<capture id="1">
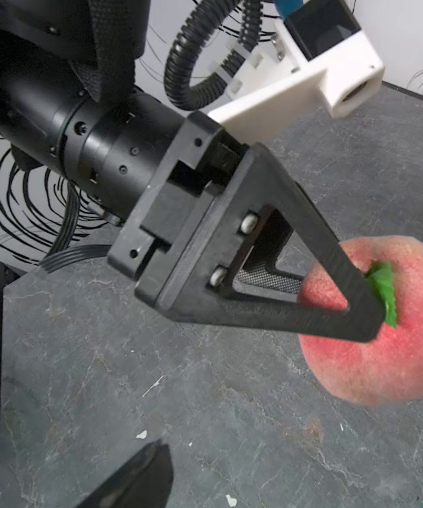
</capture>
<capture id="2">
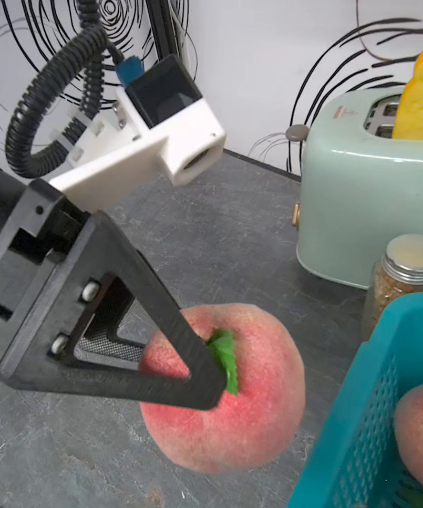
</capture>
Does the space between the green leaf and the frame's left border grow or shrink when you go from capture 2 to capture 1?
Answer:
grow
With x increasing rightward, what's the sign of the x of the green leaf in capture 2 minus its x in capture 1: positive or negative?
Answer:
negative
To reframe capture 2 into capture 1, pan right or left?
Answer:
left
